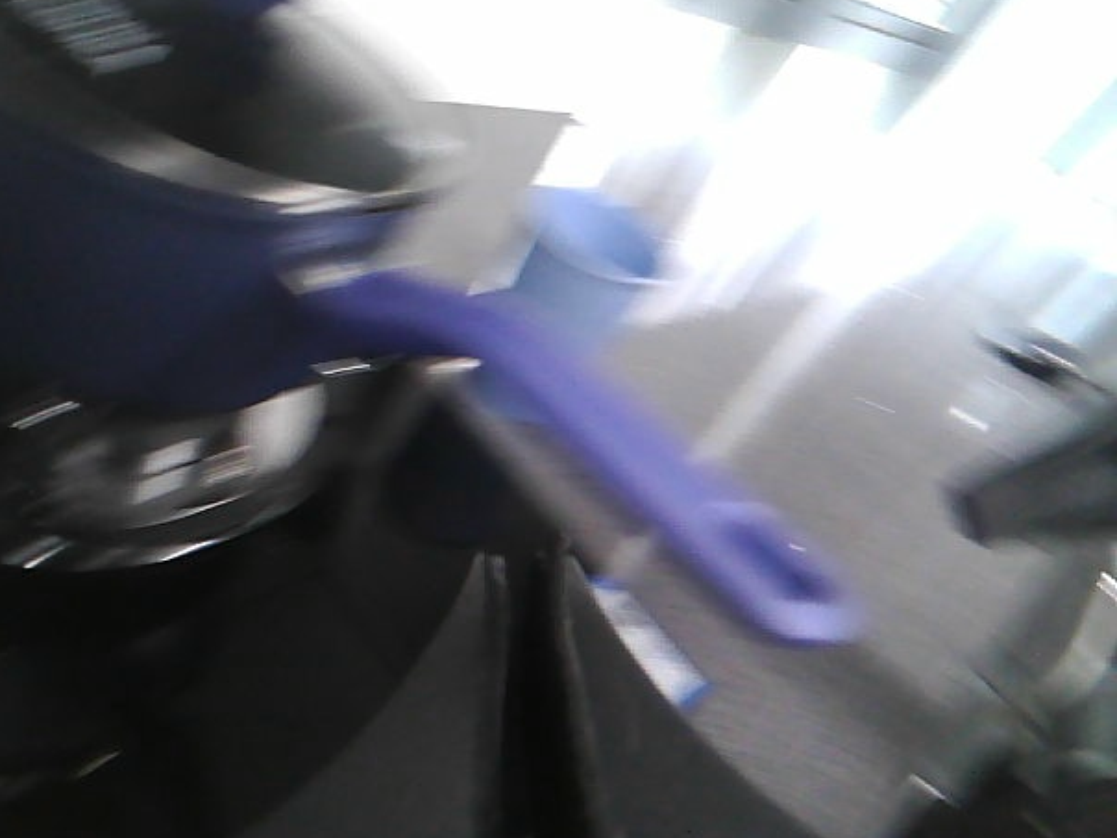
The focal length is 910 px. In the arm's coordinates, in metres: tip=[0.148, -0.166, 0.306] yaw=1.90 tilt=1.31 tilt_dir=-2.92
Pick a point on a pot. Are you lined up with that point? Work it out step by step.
Pot: pixel (102, 256)
Where the gripper would land if it went straight down: below the picture
Gap right in the picture: about -0.092 m
Gap up in the picture: about 0.146 m
Picture right, in the arm's axes = (cos(yaw), sin(yaw)) = (cos(1.90), sin(1.90)) = (-0.323, 0.946)
Picture up, in the arm's axes = (-sin(yaw), cos(yaw)) = (-0.946, -0.323)
Move = gap right * picture right + gap up * picture up = -0.092 * (-0.323, 0.946) + 0.146 * (-0.946, -0.323) = (-0.108, -0.134) m
New position = tip + move = (0.148, -0.166) + (-0.108, -0.134) = (0.040, -0.300) m
Length of the move = sqrt((-0.108)^2 + (-0.134)^2) = 0.172 m
Lined up (within 0.02 m)? 0.172 >= 0.02, so no
